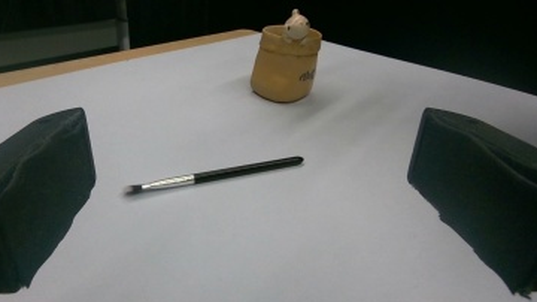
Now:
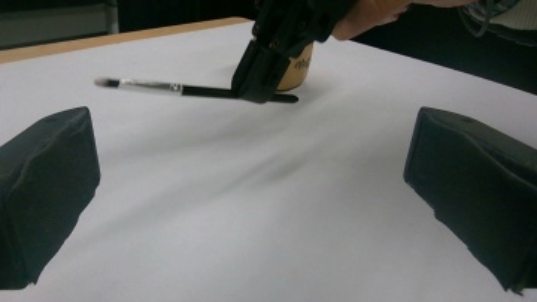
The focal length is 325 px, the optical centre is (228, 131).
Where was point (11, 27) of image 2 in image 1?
[26, 45]
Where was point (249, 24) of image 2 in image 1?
[257, 36]
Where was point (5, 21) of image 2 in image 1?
[21, 39]
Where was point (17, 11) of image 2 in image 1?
[32, 29]
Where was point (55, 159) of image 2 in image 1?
on the gripper
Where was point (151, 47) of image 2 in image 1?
[159, 62]
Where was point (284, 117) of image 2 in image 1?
[289, 129]
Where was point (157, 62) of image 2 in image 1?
[165, 77]
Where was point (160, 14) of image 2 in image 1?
[169, 27]
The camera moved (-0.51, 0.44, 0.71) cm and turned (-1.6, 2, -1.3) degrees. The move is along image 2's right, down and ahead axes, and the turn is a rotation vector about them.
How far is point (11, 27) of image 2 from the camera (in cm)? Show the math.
Same point in image 1: (26, 45)
Lens distortion: small
Without the rotation = (26, 45) rotated by (1.6, -2, 1.3) degrees = (10, 28)
Shift in x = 10 - 11 = -1 px, too small to triangulate
Estimated depth: about 153.6 cm
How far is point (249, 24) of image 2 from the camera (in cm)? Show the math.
Same point in image 1: (257, 36)
Lens distortion: small
Without the rotation = (257, 36) rotated by (1.6, -2, 1.3) degrees = (248, 27)
Shift in y = 27 - 24 = 3 px, too small to triangulate
Estimated depth: about 67.2 cm
